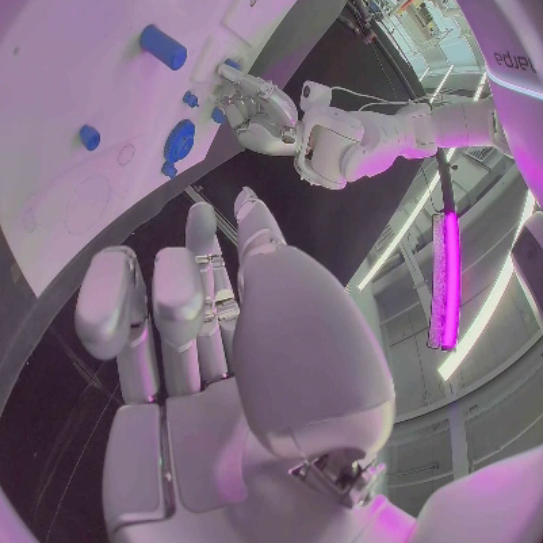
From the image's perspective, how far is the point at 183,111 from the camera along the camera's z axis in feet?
0.678

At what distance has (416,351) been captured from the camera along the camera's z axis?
249.4 cm

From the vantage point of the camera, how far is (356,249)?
140.7 centimetres

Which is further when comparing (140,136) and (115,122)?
(140,136)

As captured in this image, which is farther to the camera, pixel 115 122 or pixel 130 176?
pixel 130 176

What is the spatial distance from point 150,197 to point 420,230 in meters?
4.020

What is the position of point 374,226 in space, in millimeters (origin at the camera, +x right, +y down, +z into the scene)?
(835, -284, 1340)

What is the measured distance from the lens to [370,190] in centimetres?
122.9

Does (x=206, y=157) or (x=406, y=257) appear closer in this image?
(x=206, y=157)

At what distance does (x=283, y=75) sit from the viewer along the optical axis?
1.573 feet

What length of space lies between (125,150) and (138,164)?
0.044 meters

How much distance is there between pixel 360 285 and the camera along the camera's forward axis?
9.013 ft

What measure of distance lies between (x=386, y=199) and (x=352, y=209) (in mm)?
318

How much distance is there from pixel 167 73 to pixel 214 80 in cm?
10.1

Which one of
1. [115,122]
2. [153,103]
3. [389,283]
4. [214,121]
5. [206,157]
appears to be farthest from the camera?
[389,283]

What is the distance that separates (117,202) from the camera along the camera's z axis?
0.190 metres

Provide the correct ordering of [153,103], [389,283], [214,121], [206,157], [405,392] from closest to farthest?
[153,103], [214,121], [206,157], [405,392], [389,283]

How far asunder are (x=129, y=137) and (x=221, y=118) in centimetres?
20.9

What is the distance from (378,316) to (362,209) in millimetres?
2482

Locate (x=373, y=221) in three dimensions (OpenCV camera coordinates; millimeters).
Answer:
(816, -315, 1324)

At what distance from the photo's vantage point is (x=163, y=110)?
16.6cm

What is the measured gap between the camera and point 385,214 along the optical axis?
1.306 meters

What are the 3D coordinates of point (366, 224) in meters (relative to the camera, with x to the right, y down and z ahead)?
(0.754, -0.296, 1.331)
